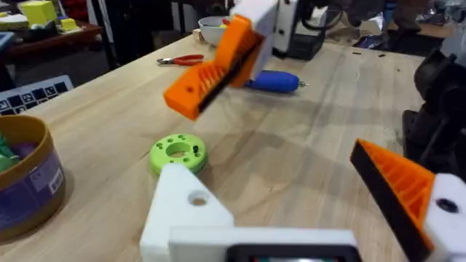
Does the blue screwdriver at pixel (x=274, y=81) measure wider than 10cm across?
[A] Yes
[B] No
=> [B] No
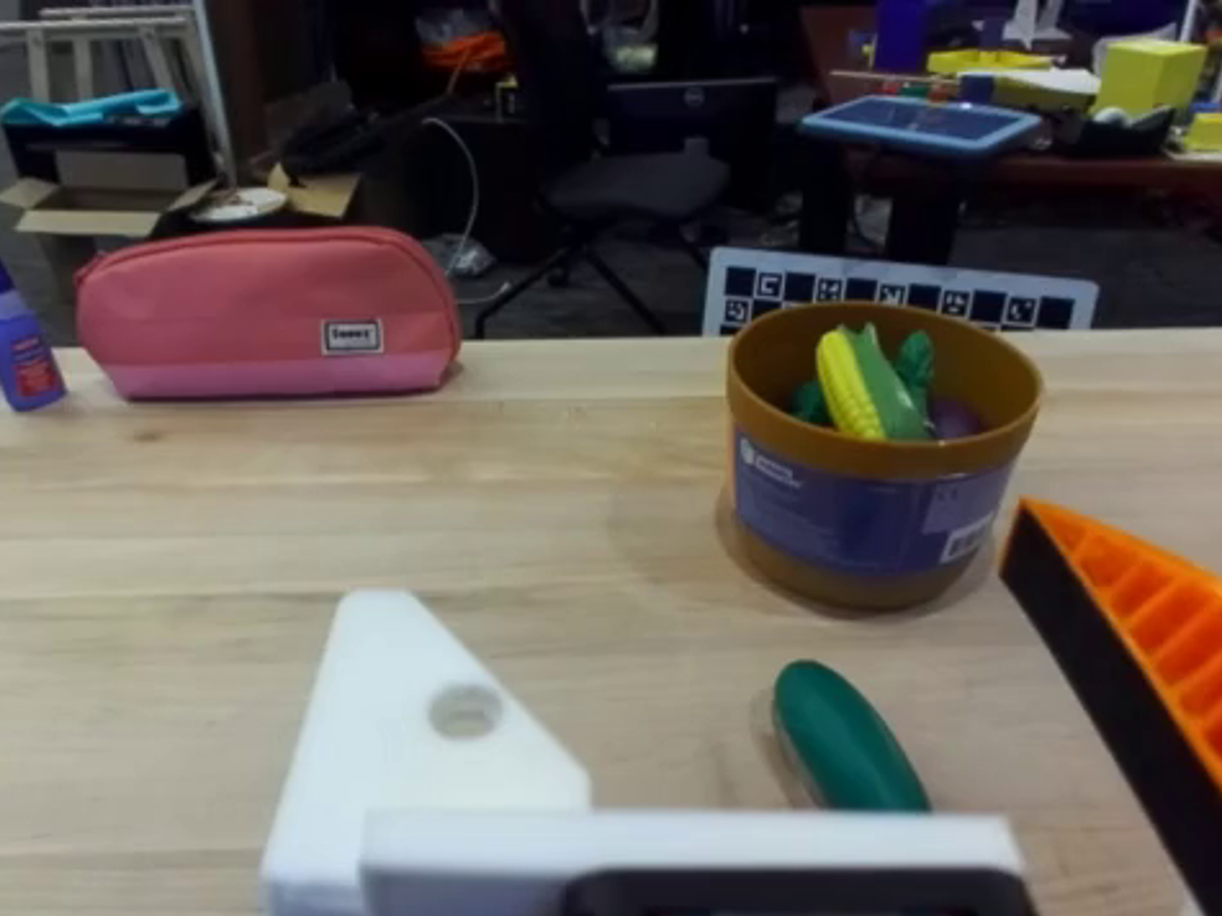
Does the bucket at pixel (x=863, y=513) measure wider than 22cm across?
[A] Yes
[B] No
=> [B] No
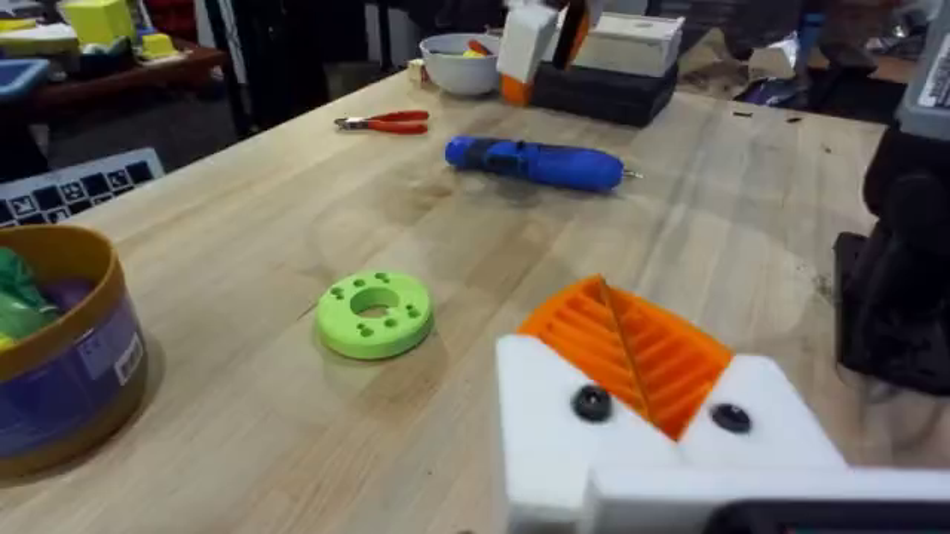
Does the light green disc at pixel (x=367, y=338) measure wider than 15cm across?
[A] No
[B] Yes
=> [A] No
